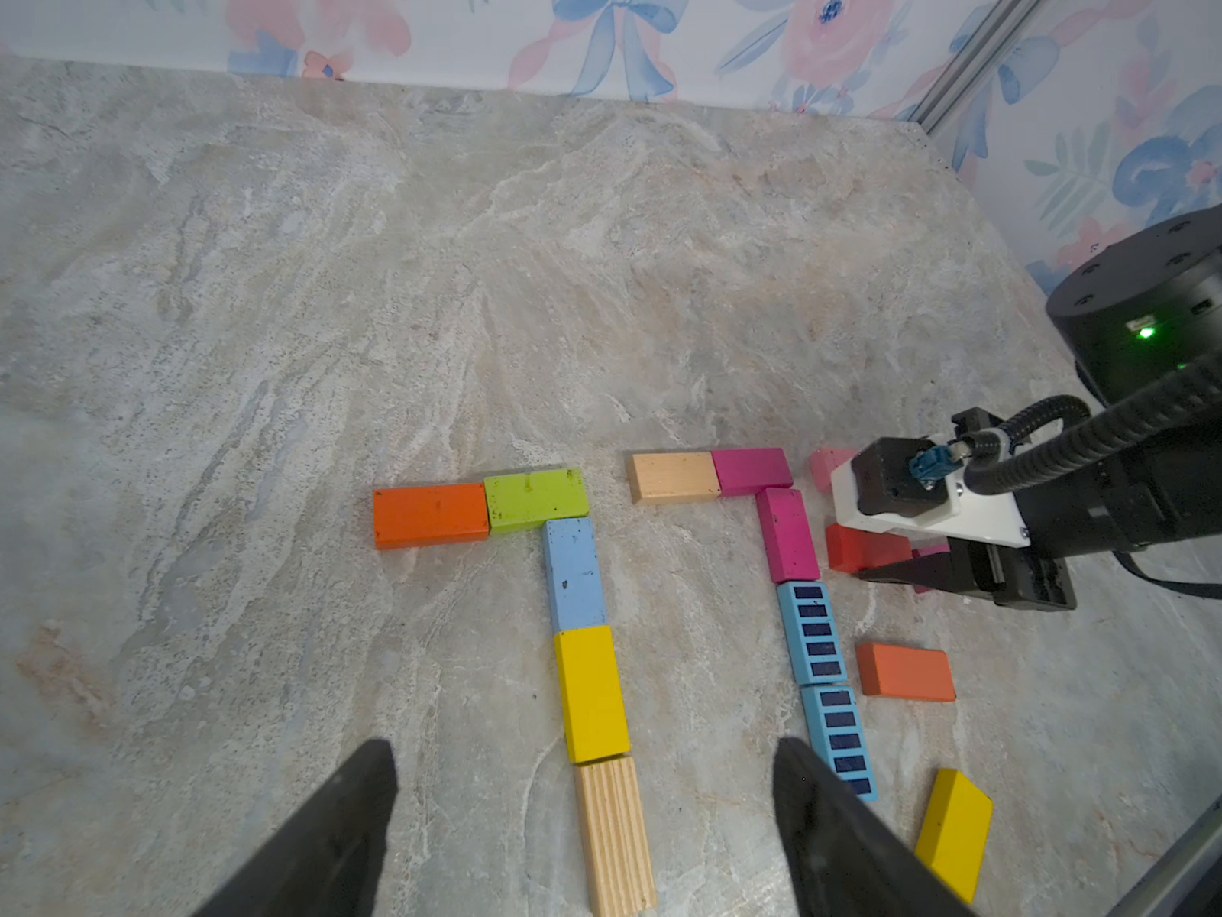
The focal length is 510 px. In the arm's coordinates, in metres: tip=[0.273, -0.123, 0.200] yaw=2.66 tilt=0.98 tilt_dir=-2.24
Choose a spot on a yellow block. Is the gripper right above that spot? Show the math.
Yellow block: at (961, 810)
Where the gripper would land: (486, 756)
Error right in the picture ≈ 0.279 m
Error up in the picture ≈ -0.028 m
Picture right, in the arm's axes = (cos(yaw), sin(yaw)) = (cos(2.66), sin(2.66)) = (-0.886, 0.463)
Picture up, in the arm's axes = (-sin(yaw), cos(yaw)) = (-0.463, -0.886)
Move = error right × picture right + error up × picture up = 0.279 × (-0.886, 0.463) + (-0.028) × (-0.463, -0.886) = (-0.234, 0.154) m
New position = tip + move = (0.273, -0.123) + (-0.234, 0.154) = (0.039, 0.031) m
Length of the move = √((-0.234)² + 0.154²) = 0.280 m
Lined up (within 0.02 m)? 0.280 ≥ 0.02, so no
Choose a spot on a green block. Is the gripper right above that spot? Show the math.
Green block: at (533, 498)
Where the gripper would land: (486, 756)
Error right in the picture ≈ 0.015 m
Error up in the picture ≈ 0.126 m
Picture right, in the arm's axes = (cos(yaw), sin(yaw)) = (cos(2.66), sin(2.66)) = (-0.886, 0.463)
Picture up, in the arm's axes = (-sin(yaw), cos(yaw)) = (-0.463, -0.886)
Move = error right × picture right + error up × picture up = 0.015 × (-0.886, 0.463) + 0.126 × (-0.463, -0.886) = (-0.072, -0.105) m
New position = tip + move = (0.273, -0.123) + (-0.072, -0.105) = (0.201, -0.228) m
Length of the move = √((-0.072)² + (-0.105)²) = 0.127 m
Lined up (within 0.02 m)? 0.127 ≥ 0.02, so no
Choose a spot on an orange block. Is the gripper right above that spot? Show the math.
Orange block: at (421, 517)
Where the gripper would land: (486, 756)
Error right in the picture ≈ -0.047 m
Error up in the picture ≈ 0.110 m
Picture right, in the arm's axes = (cos(yaw), sin(yaw)) = (cos(2.66), sin(2.66)) = (-0.886, 0.463)
Picture up, in the arm's axes = (-sin(yaw), cos(yaw)) = (-0.463, -0.886)
Move = error right × picture right + error up × picture up = -0.047 × (-0.886, 0.463) + 0.110 × (-0.463, -0.886) = (-0.009, -0.119) m
New position = tip + move = (0.273, -0.123) + (-0.009, -0.119) = (0.264, -0.242) m
Length of the move = √((-0.009)² + (-0.119)²) = 0.119 m
Lined up (within 0.02 m)? 0.119 ≥ 0.02, so no
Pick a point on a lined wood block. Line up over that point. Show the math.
Lined wood block: at (615, 832)
Where the gripper would land: (486, 756)
Error right in the picture ≈ 0.063 m
Error up in the picture ≈ -0.032 m
Picture right, in the arm's axes = (cos(yaw), sin(yaw)) = (cos(2.66), sin(2.66)) = (-0.886, 0.463)
Picture up, in the arm's axes = (-sin(yaw), cos(yaw)) = (-0.463, -0.886)
Move = error right × picture right + error up × picture up = 0.063 × (-0.886, 0.463) + (-0.032) × (-0.463, -0.886) = (-0.041, 0.058) m
New position = tip + move = (0.273, -0.123) + (-0.041, 0.058) = (0.232, -0.065) m
Length of the move = √((-0.041)² + 0.058²) = 0.071 m
Lined up before moving (within 0.02 m)? 0.071 ≥ 0.02, so no
